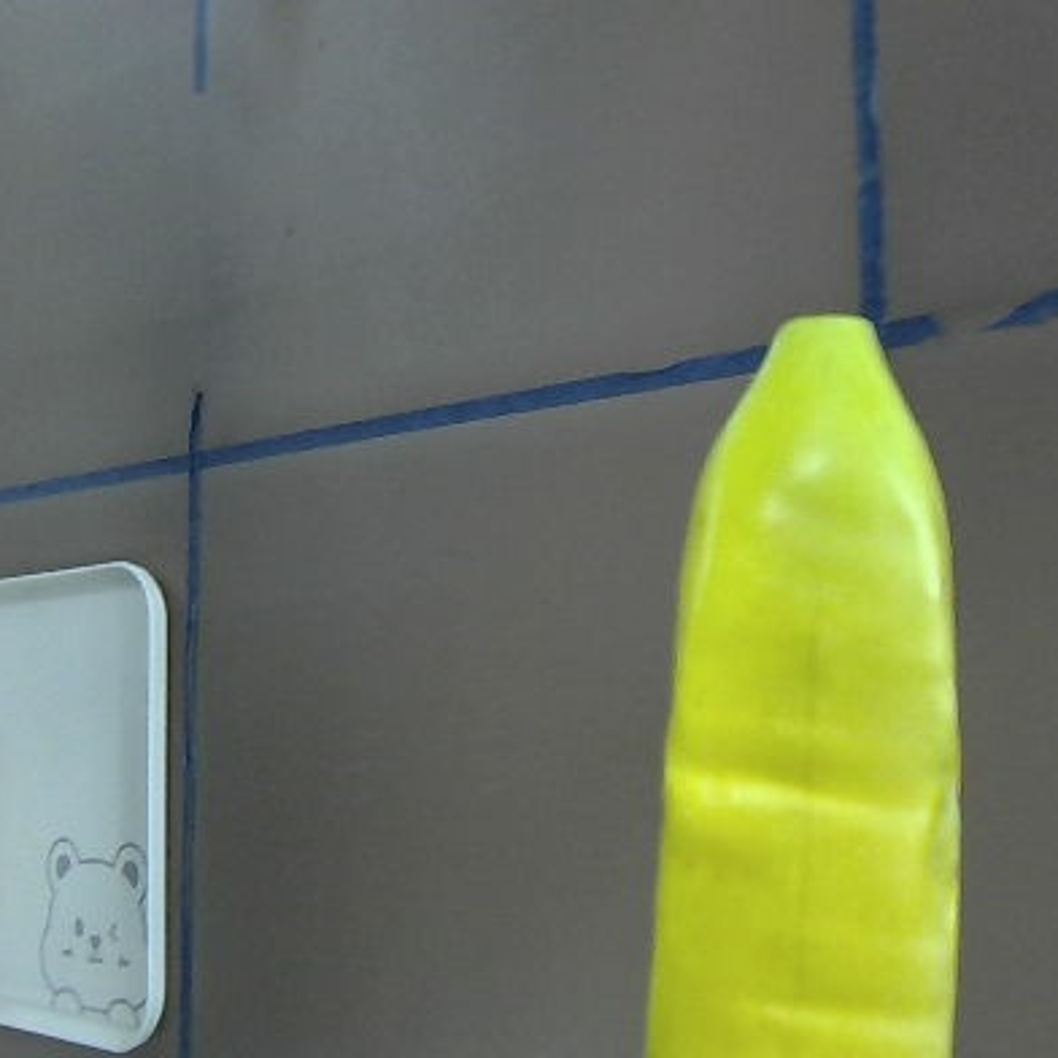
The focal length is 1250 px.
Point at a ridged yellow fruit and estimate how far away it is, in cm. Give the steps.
Location: (805, 964)
Edges: (664, 801), (955, 817)
Size in pixels = sqrt((955 - 664)^2 + (817 - 801)^2) = 291 px
True size: about 2.9 cm
Depth = focal length * true size / size in pixels = 1250 * 2.9 / 291 = 12.5 cm
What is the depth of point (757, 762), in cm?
12.4
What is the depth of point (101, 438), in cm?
72.4
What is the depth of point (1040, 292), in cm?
41.4
